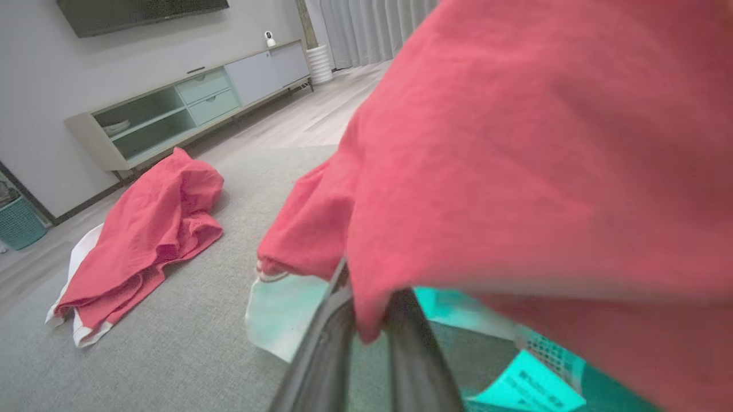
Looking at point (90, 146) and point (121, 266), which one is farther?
point (90, 146)

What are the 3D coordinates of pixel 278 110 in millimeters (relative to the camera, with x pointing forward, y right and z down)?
(2664, -844, -1123)

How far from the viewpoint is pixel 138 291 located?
0.790ft

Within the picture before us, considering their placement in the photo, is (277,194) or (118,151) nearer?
(277,194)

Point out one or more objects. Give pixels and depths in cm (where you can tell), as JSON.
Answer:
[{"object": "low cabinet", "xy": [189, 109], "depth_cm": 195.9}, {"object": "care label", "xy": [526, 389]}]

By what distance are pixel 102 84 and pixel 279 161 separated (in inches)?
89.03

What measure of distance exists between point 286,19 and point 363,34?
97.1 cm

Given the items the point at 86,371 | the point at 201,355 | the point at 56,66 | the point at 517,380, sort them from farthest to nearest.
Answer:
the point at 56,66 → the point at 86,371 → the point at 201,355 → the point at 517,380

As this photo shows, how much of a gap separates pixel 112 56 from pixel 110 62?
1.61 inches

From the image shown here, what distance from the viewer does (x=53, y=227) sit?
1690 millimetres

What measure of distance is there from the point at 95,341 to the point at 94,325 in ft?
0.047

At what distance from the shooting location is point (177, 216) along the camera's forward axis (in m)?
0.276

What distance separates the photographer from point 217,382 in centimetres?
15.7

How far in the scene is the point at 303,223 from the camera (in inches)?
4.34

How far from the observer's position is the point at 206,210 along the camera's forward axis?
0.315 metres

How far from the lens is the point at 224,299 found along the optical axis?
0.672ft

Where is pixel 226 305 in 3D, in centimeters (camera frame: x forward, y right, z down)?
(20.1, -10.0, 5.5)

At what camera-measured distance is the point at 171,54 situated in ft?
6.921
